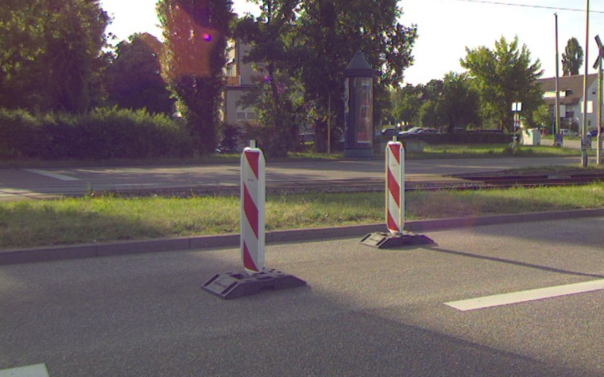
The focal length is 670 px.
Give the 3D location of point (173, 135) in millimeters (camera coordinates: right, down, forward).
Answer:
(-5657, -2293, 29666)

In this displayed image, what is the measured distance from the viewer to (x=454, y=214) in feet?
30.6

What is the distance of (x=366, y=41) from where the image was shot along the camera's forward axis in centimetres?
3918

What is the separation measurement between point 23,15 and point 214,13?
683 inches

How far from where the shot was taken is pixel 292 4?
40519mm

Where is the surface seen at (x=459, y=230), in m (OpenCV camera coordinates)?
(2.04, 0.51, 8.60)

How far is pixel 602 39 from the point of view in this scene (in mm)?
23627

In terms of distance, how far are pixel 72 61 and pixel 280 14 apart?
1293 centimetres

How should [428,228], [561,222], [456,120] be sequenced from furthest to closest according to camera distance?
[456,120]
[561,222]
[428,228]

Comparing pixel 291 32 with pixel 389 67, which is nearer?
pixel 389 67

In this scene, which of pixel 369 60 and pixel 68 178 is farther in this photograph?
pixel 369 60

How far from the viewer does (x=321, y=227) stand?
27.6 feet

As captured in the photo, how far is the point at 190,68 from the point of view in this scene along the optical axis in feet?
140

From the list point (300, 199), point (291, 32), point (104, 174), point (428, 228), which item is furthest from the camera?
point (291, 32)

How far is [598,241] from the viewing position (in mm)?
7837

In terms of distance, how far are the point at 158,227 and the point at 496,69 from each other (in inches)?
2474

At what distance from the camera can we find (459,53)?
2581 inches

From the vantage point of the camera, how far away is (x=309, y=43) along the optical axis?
39620 millimetres

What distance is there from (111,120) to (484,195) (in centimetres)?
2075

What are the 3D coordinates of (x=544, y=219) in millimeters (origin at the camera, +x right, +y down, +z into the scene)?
(3494, 429, 9553)

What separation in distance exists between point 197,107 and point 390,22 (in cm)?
1329

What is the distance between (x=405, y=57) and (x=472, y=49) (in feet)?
86.4

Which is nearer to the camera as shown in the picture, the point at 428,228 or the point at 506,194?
the point at 428,228
